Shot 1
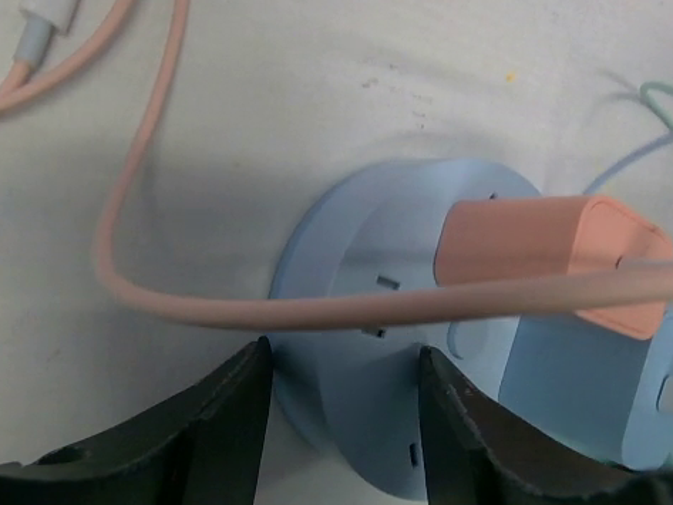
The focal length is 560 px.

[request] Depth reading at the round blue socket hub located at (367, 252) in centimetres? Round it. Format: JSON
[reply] {"estimate_cm": 14}
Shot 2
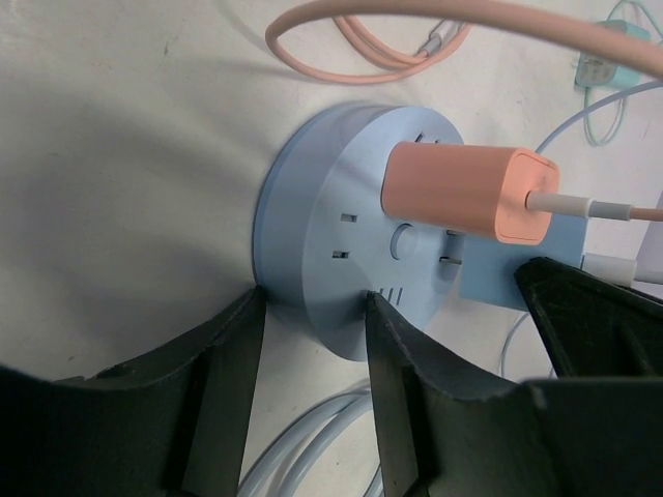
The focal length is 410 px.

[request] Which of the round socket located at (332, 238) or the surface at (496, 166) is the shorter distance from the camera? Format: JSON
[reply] {"estimate": "surface at (496, 166)"}
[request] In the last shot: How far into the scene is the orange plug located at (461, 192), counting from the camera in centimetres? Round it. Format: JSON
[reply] {"estimate_cm": 12}
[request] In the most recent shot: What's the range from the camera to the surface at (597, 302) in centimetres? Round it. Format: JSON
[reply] {"estimate_cm": 13}
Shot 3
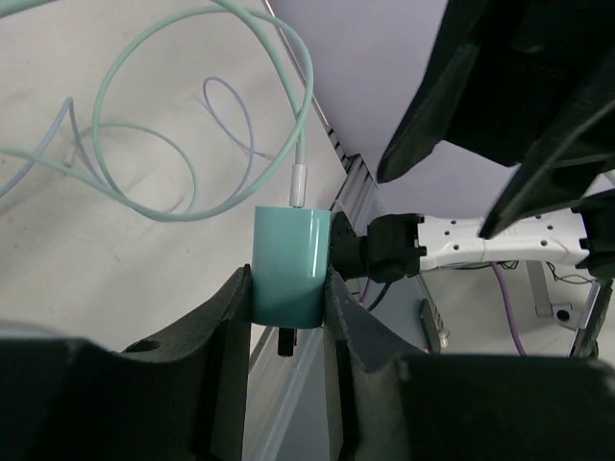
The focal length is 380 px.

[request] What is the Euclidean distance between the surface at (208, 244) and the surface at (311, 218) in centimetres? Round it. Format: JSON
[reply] {"estimate_cm": 29}
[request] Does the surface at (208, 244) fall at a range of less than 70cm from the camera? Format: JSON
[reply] {"estimate": true}
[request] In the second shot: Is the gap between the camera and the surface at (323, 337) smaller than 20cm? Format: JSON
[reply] {"estimate": true}
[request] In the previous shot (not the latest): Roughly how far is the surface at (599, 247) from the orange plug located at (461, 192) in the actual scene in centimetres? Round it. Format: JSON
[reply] {"estimate_cm": 46}
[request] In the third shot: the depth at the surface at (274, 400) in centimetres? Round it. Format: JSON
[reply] {"estimate_cm": 44}
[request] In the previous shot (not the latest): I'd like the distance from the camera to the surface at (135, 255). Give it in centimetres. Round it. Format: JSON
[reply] {"estimate_cm": 12}
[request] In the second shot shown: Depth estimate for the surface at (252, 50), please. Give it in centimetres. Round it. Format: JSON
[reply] {"estimate_cm": 13}
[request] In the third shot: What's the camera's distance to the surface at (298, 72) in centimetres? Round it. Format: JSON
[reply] {"estimate_cm": 65}
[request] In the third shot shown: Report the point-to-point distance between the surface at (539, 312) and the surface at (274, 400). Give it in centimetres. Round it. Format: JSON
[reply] {"estimate_cm": 67}
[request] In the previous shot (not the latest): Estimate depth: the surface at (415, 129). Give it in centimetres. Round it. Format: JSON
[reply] {"estimate_cm": 15}
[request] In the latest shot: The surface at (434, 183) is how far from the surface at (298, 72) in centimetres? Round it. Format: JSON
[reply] {"estimate_cm": 36}
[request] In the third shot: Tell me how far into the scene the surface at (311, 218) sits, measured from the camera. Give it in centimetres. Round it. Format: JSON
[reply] {"estimate_cm": 13}
